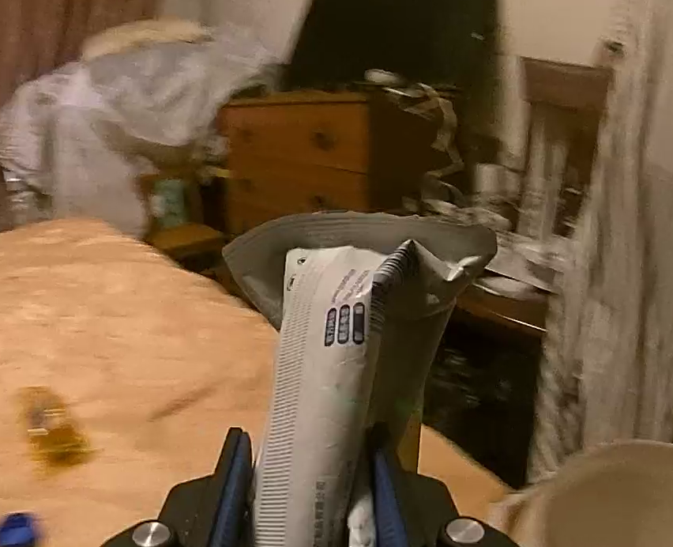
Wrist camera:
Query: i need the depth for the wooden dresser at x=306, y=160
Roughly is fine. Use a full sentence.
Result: The range from the camera to the wooden dresser at x=306, y=160 is 141 centimetres.
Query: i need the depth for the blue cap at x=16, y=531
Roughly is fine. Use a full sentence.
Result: The range from the camera to the blue cap at x=16, y=531 is 26 centimetres.
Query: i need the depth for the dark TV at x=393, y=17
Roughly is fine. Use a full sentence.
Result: The range from the camera to the dark TV at x=393, y=17 is 141 centimetres.
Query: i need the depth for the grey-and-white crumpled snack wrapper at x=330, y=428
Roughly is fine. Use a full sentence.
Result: The range from the camera to the grey-and-white crumpled snack wrapper at x=330, y=428 is 9 centimetres.
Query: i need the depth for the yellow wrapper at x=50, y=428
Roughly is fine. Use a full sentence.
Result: The range from the camera to the yellow wrapper at x=50, y=428 is 35 centimetres.
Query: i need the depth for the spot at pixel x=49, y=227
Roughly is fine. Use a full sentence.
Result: The range from the camera to the spot at pixel x=49, y=227 is 118 centimetres.
